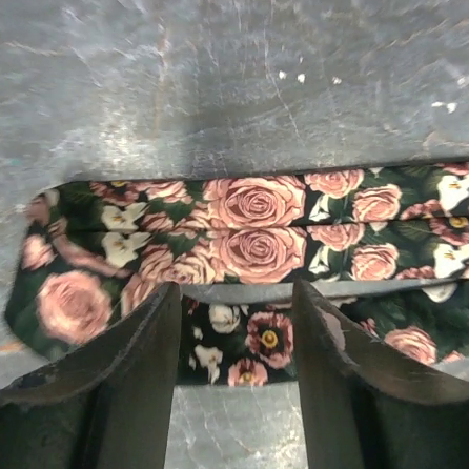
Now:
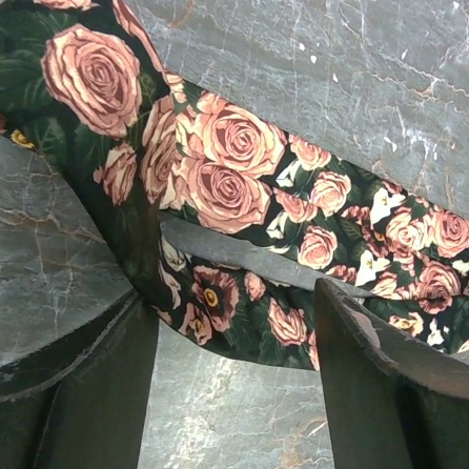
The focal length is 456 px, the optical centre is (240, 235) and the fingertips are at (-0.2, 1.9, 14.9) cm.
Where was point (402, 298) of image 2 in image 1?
out of view
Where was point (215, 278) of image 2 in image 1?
[271, 320]
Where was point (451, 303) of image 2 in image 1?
out of view
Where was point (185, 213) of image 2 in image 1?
[229, 281]
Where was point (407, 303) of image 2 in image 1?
out of view
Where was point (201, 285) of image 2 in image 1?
[256, 333]
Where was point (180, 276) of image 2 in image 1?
[231, 337]
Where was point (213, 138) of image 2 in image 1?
[230, 214]
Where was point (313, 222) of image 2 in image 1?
[361, 243]
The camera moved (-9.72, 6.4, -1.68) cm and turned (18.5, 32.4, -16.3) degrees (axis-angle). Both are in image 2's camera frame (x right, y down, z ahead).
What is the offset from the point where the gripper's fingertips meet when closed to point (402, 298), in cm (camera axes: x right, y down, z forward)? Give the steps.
Same point in image 1: out of view, so can't triangulate
Depth: about 21.9 cm
Right of the camera = (x - centre x) * depth / focal length = (402 - 240) * 21.9 / 456 = 7.8 cm
Down from the camera = (y - centre y) * depth / focal length = (298 - 235) * 21.9 / 456 = 3.0 cm
From the fingertips = (right, down, depth) - fingertips = (7.8, 3.0, 21.9) - (-0.2, 1.9, 14.9) = (8.0, 1.1, 7.0) cm
Would the fingertips close on that exact spot? no
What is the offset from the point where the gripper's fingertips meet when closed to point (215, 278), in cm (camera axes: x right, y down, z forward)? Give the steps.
Same point in image 1: (271, 320)
Lens distortion: small
Corrected for the turn = (271, 320) rotated by (-18.5, -32.4, 16.3) degrees = (-85, 483)
Parallax in x = -85 - 215 = -300 px
Pixels from centre = -85 - 240 = -325 px
Depth = (focal length * move right - pixels from centre * move ahead) / parallax = (456 * (-9.72) - (-325) * (-1.68)) / (-300) = (-4432.32 - 546) / (-300) = -4978.32 / (-300) = 16.6 cm
Right of the camera = (x - centre x) * depth / focal length = (215 - 240) * 16.6 / 456 = -0.9 cm
Down from the camera = (y - centre y) * depth / focal length = (278 - 235) * 16.6 / 456 = 1.6 cm
From the fingertips = (right, down, depth) - fingertips = (-0.9, 1.6, 16.6) - (-0.2, 1.9, 14.9) = (-0.7, -0.3, 1.7) cm
Would the fingertips close on that exact spot? maybe
